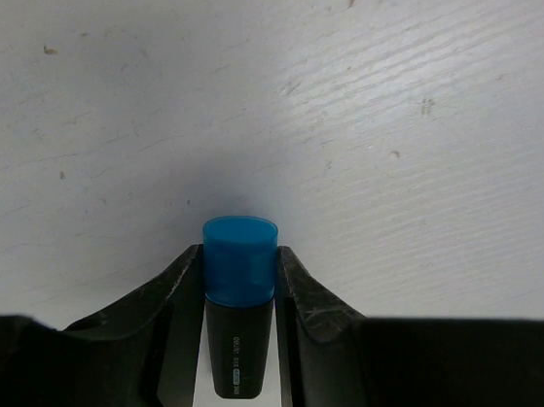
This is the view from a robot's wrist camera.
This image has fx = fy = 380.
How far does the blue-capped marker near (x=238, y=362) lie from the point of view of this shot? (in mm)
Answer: 158
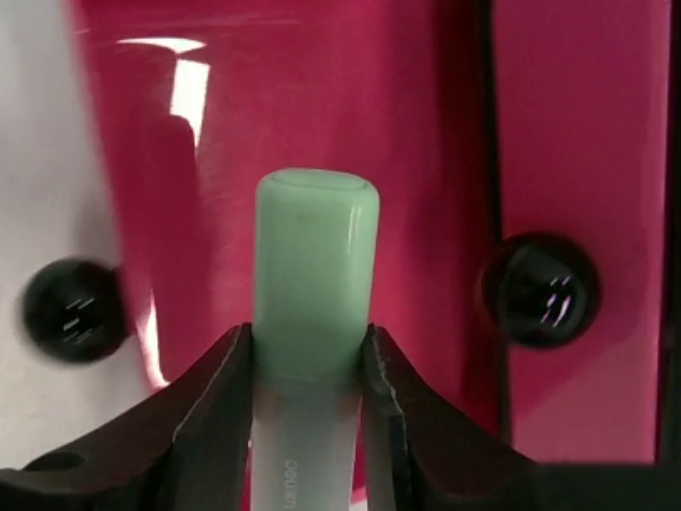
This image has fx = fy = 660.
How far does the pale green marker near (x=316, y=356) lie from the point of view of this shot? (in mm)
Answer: 132
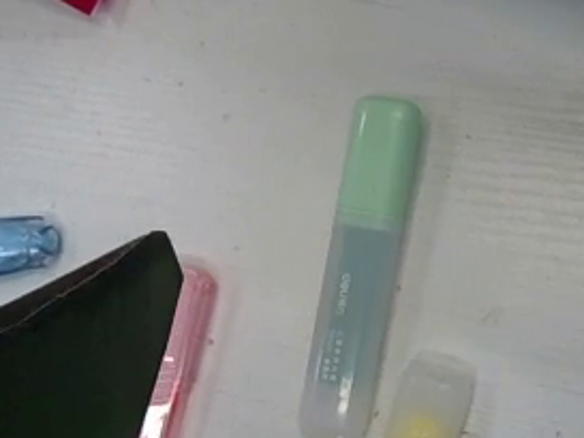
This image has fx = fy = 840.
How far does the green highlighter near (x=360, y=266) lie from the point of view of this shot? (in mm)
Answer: 284
